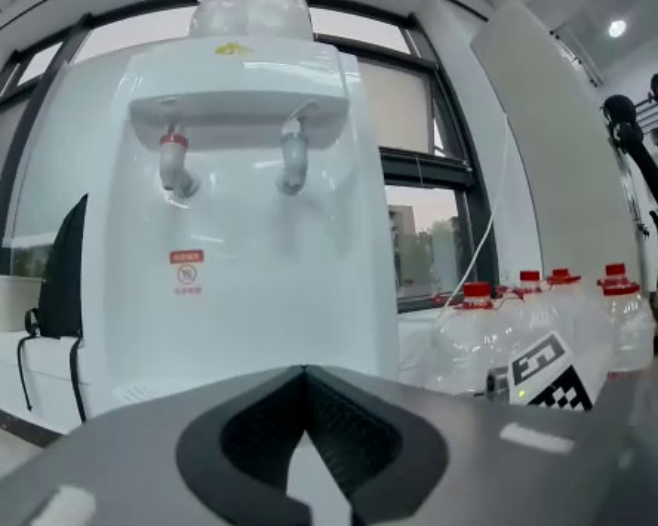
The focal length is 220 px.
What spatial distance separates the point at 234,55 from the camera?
183mm

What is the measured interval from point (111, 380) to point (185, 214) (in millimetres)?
174

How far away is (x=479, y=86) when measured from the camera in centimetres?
97.6

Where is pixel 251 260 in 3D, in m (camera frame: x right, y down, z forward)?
(-0.074, -0.003, 0.206)

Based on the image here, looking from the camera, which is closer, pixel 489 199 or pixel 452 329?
pixel 452 329

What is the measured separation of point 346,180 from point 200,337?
21.4 centimetres

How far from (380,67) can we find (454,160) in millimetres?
779

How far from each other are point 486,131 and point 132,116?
150.6 cm

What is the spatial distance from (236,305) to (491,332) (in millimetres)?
510

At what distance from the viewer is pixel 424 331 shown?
585 mm

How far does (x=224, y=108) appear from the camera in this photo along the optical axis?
7.57 inches

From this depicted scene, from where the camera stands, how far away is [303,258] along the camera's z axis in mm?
218

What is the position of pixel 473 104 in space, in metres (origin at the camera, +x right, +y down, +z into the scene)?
(0.878, -0.926, 1.055)

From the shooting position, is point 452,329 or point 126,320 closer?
point 126,320

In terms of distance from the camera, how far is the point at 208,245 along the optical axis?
0.196 m

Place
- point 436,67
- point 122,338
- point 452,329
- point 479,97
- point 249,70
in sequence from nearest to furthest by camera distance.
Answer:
point 122,338, point 249,70, point 452,329, point 479,97, point 436,67

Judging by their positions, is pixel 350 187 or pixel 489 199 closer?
pixel 350 187

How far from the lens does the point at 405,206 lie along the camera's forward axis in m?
1.194

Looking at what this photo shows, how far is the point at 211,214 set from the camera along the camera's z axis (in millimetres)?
200

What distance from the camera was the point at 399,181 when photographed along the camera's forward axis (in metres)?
1.049

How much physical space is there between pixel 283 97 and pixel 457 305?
1.783 feet

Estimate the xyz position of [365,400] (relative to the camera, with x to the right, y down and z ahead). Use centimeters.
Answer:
(1.3, 4.7, 6.9)

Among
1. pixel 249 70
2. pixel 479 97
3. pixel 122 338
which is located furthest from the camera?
pixel 479 97
